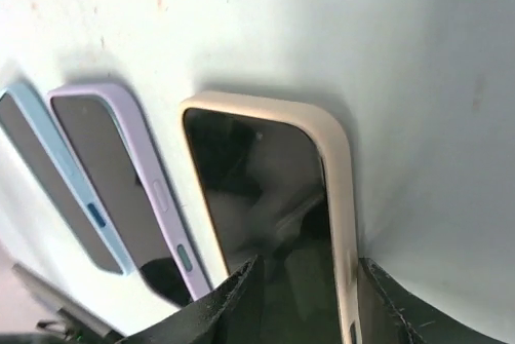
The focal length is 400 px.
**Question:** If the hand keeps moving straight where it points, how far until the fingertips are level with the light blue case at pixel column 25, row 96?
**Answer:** 14.0 cm

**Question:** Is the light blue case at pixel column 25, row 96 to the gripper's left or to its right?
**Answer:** left

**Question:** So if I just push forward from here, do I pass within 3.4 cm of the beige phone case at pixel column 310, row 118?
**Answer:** no

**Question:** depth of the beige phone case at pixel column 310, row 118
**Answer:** 11.9 cm

